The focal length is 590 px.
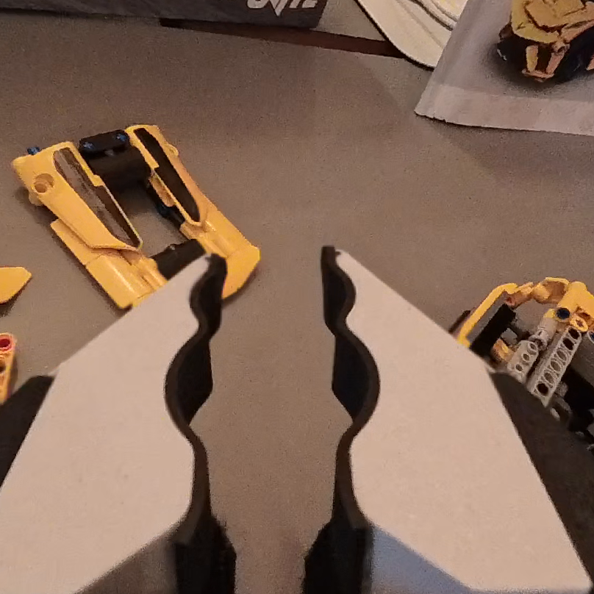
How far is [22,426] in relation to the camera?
8.3 cm

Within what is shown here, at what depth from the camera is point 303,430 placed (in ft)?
0.737

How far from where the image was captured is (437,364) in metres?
0.097

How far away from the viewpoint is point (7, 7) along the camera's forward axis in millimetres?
304

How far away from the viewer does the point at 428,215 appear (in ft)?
1.122

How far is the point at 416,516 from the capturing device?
72 millimetres

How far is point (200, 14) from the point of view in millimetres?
365

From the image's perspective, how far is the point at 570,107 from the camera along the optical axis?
0.467 meters

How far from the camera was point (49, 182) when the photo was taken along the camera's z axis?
9.21 inches
